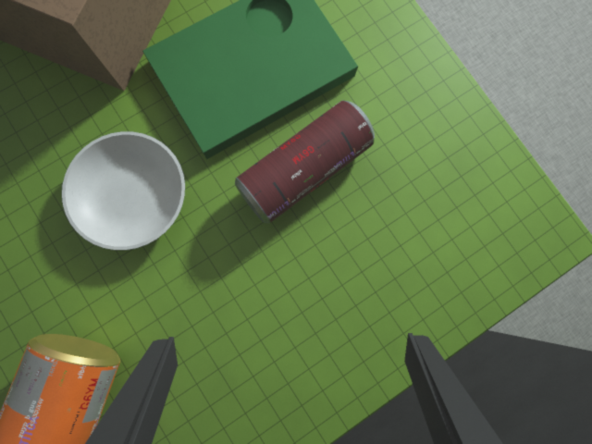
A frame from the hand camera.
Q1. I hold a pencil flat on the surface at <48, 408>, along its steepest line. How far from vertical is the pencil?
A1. around 75 deg

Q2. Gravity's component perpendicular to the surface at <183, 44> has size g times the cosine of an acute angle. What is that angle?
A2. around 0 deg

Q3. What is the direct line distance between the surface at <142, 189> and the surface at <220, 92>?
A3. around 12.2 cm

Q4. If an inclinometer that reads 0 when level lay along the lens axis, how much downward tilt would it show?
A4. around 81 deg

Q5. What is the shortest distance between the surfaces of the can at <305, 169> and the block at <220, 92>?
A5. around 2.6 cm

